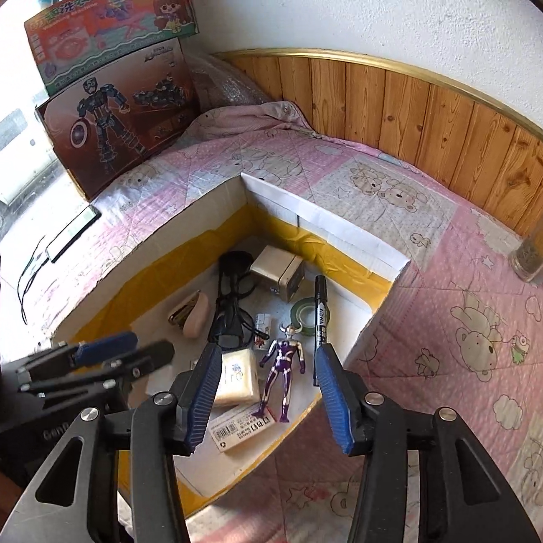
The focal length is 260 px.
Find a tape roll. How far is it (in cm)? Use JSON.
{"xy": [304, 308], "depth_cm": 31.5}
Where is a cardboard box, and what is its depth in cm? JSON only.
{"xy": [246, 214], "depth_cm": 33.5}
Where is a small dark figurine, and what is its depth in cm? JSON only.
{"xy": [287, 347], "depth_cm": 27.1}
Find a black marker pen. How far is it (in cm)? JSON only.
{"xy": [320, 281], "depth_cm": 31.3}
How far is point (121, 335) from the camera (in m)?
0.189
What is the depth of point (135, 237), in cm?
43.8
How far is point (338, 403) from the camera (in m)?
0.079
